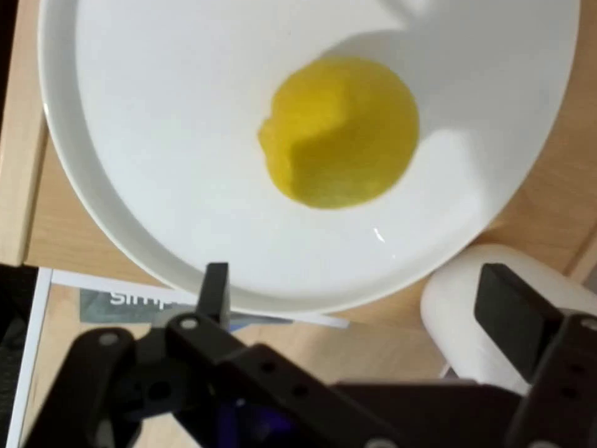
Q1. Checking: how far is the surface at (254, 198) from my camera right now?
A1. Around 25.2 centimetres

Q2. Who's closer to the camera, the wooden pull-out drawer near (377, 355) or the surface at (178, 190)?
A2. The surface at (178, 190)

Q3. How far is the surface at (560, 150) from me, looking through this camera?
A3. Around 29.6 centimetres

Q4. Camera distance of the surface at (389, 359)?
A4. Around 39.7 centimetres

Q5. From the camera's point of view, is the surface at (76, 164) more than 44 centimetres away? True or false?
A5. False

